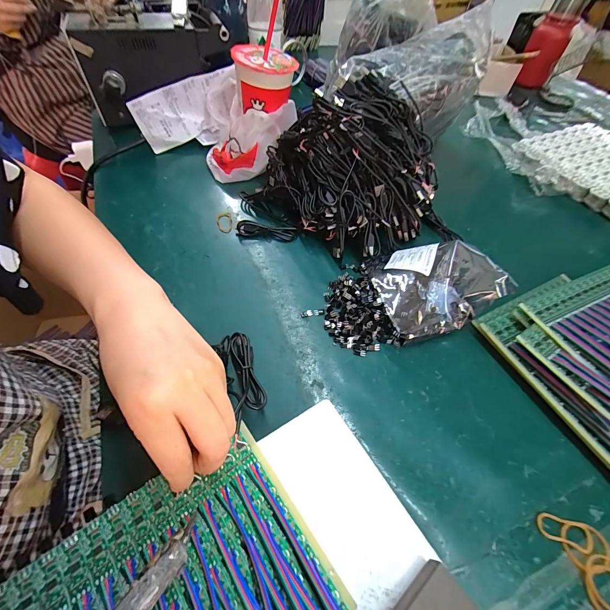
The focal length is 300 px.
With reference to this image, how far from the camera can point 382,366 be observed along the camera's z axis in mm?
303

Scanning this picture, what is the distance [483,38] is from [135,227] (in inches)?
23.65

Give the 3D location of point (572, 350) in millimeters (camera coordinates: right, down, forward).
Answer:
(249, 43, 281)

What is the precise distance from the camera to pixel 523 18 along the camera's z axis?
2.573 feet

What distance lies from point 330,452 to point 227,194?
39.1 cm

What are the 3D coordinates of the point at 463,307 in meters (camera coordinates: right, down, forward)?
(0.166, 0.003, 0.315)

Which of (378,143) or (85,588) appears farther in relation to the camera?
(378,143)

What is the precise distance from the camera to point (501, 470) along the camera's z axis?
0.822 feet

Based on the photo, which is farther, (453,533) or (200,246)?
(200,246)

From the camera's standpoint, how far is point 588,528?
0.227m

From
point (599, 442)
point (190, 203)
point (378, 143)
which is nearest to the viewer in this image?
point (599, 442)

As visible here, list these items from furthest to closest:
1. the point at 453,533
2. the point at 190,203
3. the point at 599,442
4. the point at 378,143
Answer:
the point at 190,203 > the point at 378,143 > the point at 599,442 > the point at 453,533

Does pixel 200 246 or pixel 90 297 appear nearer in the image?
pixel 90 297

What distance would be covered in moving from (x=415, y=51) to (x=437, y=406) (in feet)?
1.698

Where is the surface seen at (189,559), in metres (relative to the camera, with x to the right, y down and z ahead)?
(-0.069, 0.152, 0.180)

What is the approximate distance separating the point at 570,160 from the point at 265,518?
70.5 cm

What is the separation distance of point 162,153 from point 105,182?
4.29 inches

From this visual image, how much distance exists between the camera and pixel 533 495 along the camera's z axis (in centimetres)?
24.0

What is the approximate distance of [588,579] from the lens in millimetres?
211

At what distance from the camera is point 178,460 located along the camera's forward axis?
0.168 metres

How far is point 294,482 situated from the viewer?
0.685ft

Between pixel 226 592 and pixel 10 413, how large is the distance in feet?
0.549

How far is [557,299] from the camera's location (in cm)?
31.6
